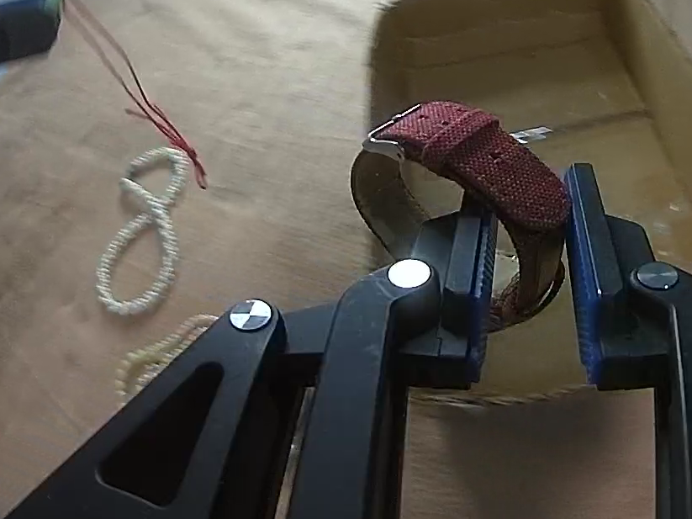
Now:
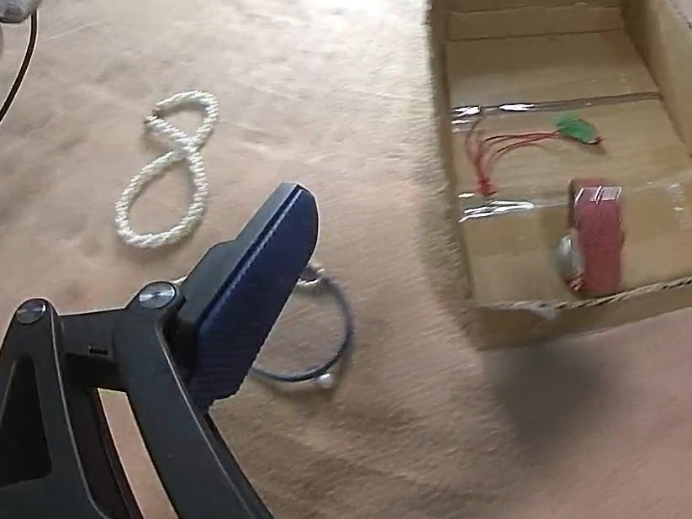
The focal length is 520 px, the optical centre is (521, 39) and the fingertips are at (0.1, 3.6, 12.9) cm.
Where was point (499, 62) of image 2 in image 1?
[468, 89]
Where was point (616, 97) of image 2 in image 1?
[598, 118]
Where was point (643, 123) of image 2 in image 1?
[627, 148]
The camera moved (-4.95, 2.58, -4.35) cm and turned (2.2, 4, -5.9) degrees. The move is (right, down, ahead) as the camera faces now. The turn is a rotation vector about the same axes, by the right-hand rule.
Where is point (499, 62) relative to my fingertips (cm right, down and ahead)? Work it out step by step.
In image 1: (468, 89)
Lens distortion: small
Without the rotation = (468, 89) rotated by (-2.2, -4, 5.9) degrees = (425, 102)
Disparity in x = 425 − 499 = -74 px
Pixels from centre = 425 − 521 = -96 px
Depth = (focal length × move right − pixels from centre × move ahead) / disparity = (520 × (-4.95) − (-96) × (-4.35)) / (-74) = (-2574 − 417.6) / (-74) = -2991.6 / (-74) = 40.4 cm
Right of the camera = (x − centre x) × depth / focal length = (499 − 521) × 40.4 / 520 = -1.7 cm
Down from the camera = (y − centre y) × depth / focal length = (62 − 39) × 40.4 / 520 = 1.8 cm
Offset = (right, down, depth) − fingertips = (-1.7, 1.8, 40.4) − (0.1, 3.6, 12.9) = (-1.8, -1.8, 27.5) cm
Between the fingers? no
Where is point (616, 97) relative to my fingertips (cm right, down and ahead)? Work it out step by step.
In image 1: (598, 118)
Lens distortion: small
Without the rotation = (598, 118) rotated by (-2.2, -4, 5.9) degrees = (552, 144)
Disparity in x = 552 − 616 = -64 px
Pixels from centre = 552 − 521 = 31 px
Depth = (focal length × move right − pixels from centre × move ahead) / disparity = (520 × (-4.95) − 31 × (-4.35)) / (-64) = (-2574 − (-134.85)) / (-64) = -2439.15 / (-64) = 38.1 cm
Right of the camera = (x − centre x) × depth / focal length = (616 − 521) × 38.1 / 520 = 7.0 cm
Down from the camera = (y − centre y) × depth / focal length = (97 − 39) × 38.1 / 520 = 4.2 cm
Offset = (right, down, depth) − fingertips = (7.0, 4.2, 38.1) − (0.1, 3.6, 12.9) = (6.9, 0.6, 25.2) cm
Between the fingers? no
